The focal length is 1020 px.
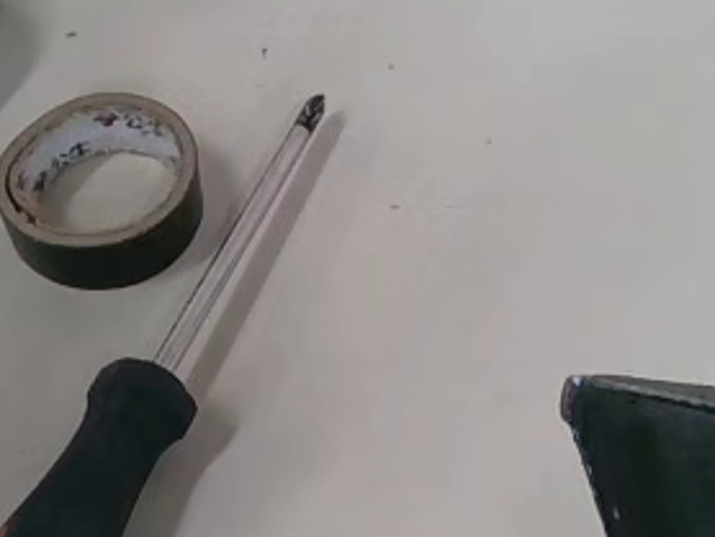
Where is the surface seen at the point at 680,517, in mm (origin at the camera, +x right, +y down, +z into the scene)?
(26, 20, 86)

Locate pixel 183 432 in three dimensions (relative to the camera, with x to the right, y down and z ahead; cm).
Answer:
(-3.8, 3.6, 21.8)

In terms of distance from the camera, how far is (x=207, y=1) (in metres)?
0.298

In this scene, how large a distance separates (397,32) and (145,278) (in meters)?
0.103

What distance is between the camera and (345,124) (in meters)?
0.274

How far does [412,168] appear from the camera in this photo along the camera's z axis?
266 millimetres

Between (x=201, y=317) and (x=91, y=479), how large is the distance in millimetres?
50

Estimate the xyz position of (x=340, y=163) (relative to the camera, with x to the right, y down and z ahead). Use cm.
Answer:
(-0.5, -2.7, 26.7)

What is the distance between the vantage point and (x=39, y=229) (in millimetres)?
235

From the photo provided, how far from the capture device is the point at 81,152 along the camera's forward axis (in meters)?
0.261

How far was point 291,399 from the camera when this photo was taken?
22.6 centimetres

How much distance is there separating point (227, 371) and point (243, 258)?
32mm

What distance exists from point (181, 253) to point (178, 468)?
5.9 centimetres

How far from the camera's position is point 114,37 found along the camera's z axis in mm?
289

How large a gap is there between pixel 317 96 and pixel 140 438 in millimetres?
109

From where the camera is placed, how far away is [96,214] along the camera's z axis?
0.830 feet

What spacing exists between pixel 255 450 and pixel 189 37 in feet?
0.422

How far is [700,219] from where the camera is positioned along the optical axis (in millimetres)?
260
